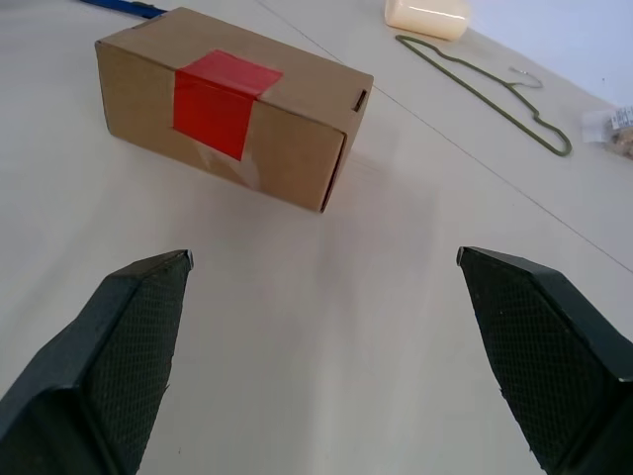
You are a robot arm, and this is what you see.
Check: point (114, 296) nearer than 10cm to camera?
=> Yep
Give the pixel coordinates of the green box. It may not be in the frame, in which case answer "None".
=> None
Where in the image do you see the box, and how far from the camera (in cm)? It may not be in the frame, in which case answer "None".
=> (232, 104), 20.6cm
